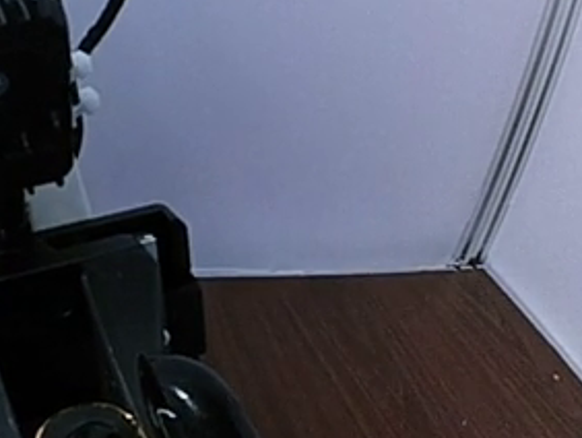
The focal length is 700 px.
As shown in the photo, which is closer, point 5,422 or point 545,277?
point 5,422

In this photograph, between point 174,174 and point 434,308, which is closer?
point 174,174

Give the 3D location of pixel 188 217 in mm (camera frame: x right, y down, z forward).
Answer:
(-110, -1, 751)

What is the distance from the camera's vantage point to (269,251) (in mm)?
817

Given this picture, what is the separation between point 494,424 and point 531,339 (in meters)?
0.169

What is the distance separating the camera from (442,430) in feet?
2.021

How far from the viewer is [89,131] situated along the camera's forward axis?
652mm

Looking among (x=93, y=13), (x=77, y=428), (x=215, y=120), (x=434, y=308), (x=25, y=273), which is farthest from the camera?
(x=434, y=308)

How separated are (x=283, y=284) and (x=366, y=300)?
0.094 m

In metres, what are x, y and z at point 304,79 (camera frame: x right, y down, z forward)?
(0.015, -0.142, 0.712)

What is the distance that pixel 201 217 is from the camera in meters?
0.758

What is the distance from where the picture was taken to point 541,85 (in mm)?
824

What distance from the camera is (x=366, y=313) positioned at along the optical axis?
74.4cm

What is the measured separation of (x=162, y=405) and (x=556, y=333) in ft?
2.517

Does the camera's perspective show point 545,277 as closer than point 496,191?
Yes

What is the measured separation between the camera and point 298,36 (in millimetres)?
682

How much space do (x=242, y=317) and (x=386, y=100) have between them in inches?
11.24

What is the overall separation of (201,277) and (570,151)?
459mm

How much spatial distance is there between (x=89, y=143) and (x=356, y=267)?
38.7 cm

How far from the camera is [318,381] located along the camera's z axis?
0.632 metres

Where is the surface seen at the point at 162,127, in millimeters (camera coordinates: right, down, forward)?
(-127, -91, 679)

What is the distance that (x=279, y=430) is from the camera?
0.567 m

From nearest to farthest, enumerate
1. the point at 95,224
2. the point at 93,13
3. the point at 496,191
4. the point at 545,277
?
1. the point at 95,224
2. the point at 93,13
3. the point at 545,277
4. the point at 496,191
